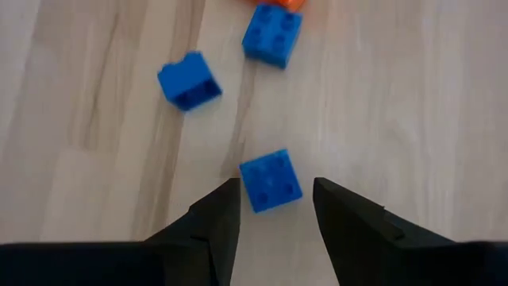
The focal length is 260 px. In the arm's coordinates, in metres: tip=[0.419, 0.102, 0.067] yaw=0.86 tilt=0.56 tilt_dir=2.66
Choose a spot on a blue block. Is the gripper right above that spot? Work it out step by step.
Blue block: pixel (270, 182)
Where the gripper would land: (284, 189)
Gap right in the picture ≈ -0.008 m
Gap up in the picture ≈ 0.005 m
Picture right, in the arm's axes = (cos(yaw), sin(yaw)) = (cos(0.86), sin(0.86)) = (0.652, 0.758)
Picture up, in the arm's axes = (-sin(yaw), cos(yaw)) = (-0.758, 0.652)
Move = gap right × picture right + gap up × picture up = -0.008 × (0.652, 0.758) + 0.005 × (-0.758, 0.652) = (-0.009, -0.003) m
New position = tip + move = (0.419, 0.102) + (-0.009, -0.003) = (0.410, 0.099) m
Distance to move = √((-0.009)² + (-0.003)²) = 0.009 m
Lined up (within 0.02 m)? 0.009 < 0.02, so yes
